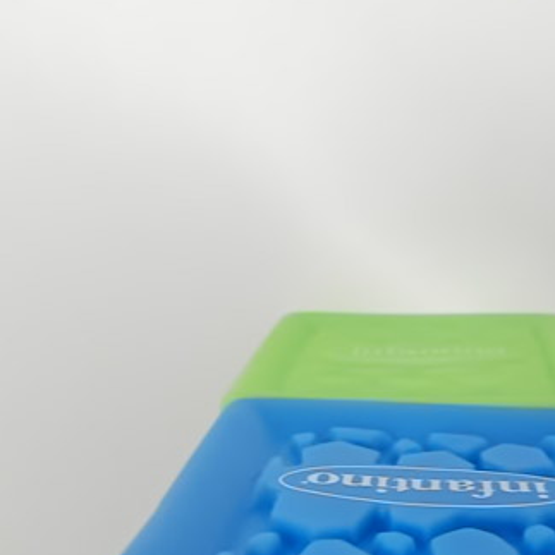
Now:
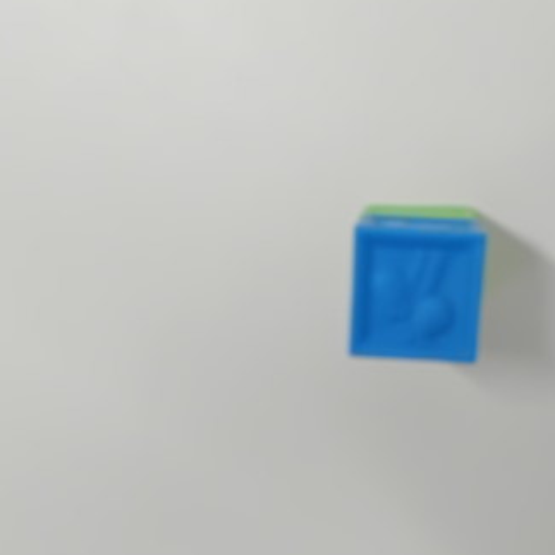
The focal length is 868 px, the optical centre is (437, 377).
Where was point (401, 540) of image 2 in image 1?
out of view
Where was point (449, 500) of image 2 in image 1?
out of view
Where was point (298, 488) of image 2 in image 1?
out of view
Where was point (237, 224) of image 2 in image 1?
out of view
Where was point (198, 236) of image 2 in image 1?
out of view
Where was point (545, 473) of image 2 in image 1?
out of view
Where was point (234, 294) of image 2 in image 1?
out of view
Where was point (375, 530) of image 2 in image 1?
out of view
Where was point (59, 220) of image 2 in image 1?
out of view
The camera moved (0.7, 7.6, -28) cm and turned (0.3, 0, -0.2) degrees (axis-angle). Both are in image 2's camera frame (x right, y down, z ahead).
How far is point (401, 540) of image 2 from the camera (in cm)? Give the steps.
In image 1: out of view, so can't triangulate
Depth by eye ≈ 48.9 cm
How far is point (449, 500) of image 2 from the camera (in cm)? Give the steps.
In image 1: out of view, so can't triangulate
Depth by eye ≈ 48.2 cm
